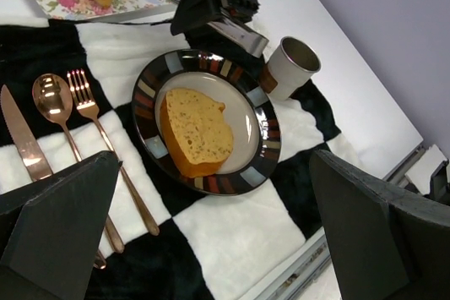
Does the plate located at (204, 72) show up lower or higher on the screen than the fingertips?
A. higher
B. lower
A.
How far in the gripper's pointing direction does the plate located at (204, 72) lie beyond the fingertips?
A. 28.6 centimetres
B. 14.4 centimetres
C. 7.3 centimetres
A.
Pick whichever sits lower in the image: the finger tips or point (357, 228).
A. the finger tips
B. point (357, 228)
B.
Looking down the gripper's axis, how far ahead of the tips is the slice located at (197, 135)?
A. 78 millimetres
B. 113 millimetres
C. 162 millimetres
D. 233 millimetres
C.
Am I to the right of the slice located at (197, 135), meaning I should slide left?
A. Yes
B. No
A.
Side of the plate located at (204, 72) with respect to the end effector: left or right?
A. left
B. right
A.
